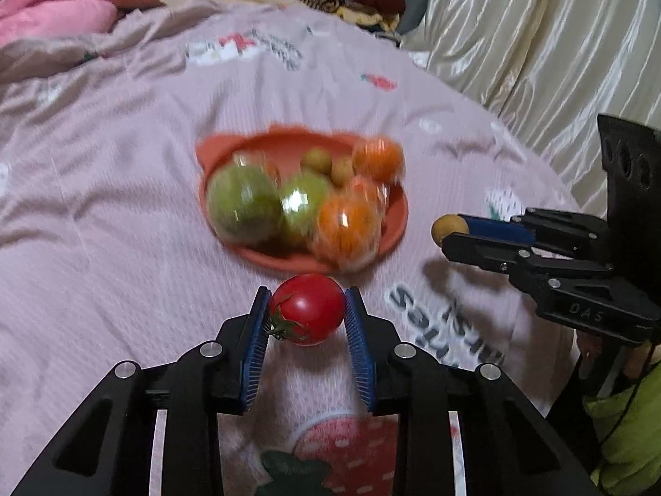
**the tomato vs the green fruit at pixel (242, 202), which is further away
Answer in a sentence.**
It would be the green fruit.

**Does a 2 cm opening suffice to grasp the green fruit at pixel (242, 202) across its width? Yes or no?**
no

**From where the camera stands, is the red fruit at pixel (357, 447) or the small yellow-brown fruit at pixel (450, 223) closer? Answer in a sentence.**
The nearer one is the red fruit.

